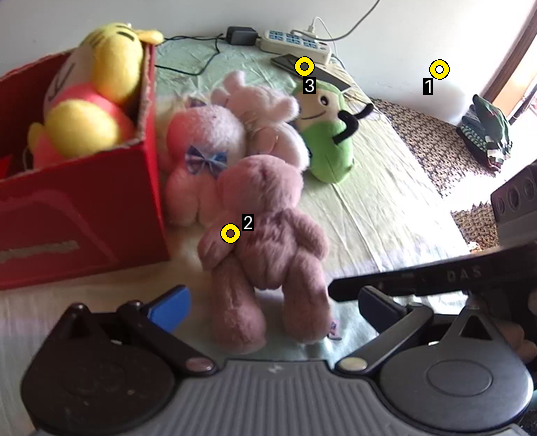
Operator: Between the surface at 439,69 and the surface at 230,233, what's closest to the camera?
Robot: the surface at 230,233
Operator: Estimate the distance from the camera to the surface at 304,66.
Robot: 47.7 cm
